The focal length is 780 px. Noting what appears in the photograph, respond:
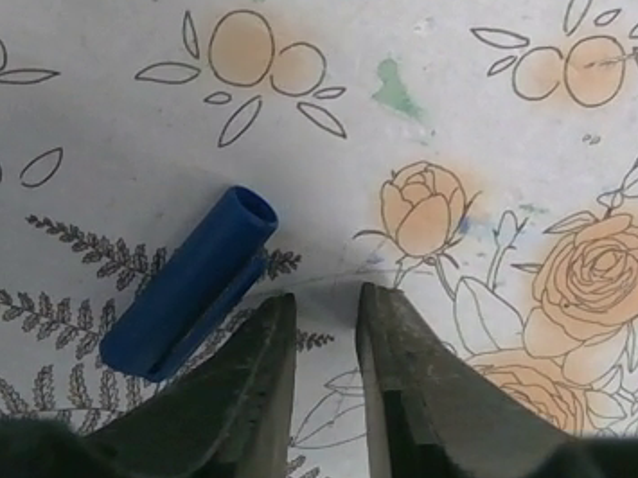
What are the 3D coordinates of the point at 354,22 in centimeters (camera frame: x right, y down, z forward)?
(0.6, -3.6, 12.6)

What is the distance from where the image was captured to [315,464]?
0.171m

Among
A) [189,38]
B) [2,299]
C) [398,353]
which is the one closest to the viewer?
[398,353]

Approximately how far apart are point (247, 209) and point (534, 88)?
0.179ft

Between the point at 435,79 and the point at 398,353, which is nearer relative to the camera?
the point at 398,353

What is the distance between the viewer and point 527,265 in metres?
0.150

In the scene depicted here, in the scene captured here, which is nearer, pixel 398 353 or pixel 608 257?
pixel 398 353

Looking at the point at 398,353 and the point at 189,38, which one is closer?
the point at 398,353

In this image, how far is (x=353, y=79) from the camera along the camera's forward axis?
0.429 ft

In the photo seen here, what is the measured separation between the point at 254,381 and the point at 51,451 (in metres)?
0.055

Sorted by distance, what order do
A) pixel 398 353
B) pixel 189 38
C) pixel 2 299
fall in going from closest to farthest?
pixel 398 353
pixel 189 38
pixel 2 299

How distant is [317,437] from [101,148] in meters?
0.076

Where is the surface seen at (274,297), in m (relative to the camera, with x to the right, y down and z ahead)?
(-0.007, 0.009, 0.127)

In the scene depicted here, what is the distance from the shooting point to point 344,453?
170mm

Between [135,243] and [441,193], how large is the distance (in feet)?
0.187

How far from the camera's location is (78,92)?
0.130 metres

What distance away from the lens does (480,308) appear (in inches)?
6.06

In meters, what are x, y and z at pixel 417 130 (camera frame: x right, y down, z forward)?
(0.018, -0.019, 0.136)

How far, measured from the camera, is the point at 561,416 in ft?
0.550

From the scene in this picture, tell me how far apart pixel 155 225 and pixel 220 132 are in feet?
0.072

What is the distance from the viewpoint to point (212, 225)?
13.7 centimetres

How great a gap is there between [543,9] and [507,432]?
79 millimetres

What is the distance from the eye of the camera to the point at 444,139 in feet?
0.449
